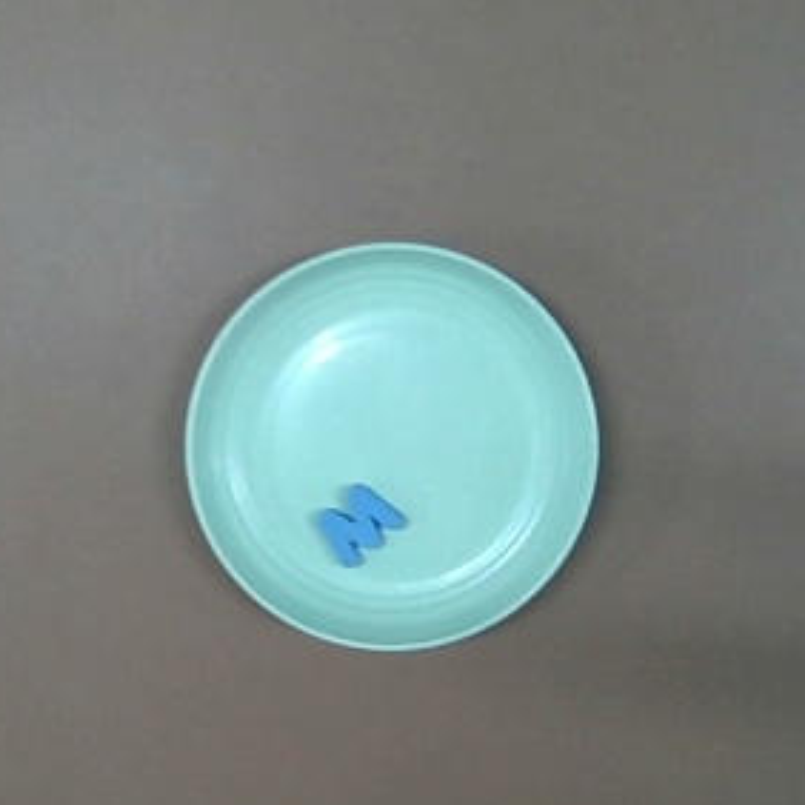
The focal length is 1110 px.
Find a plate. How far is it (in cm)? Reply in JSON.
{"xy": [392, 432], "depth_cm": 55.7}
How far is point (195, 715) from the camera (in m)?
0.60
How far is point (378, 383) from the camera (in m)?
0.55
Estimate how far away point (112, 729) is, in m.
0.61
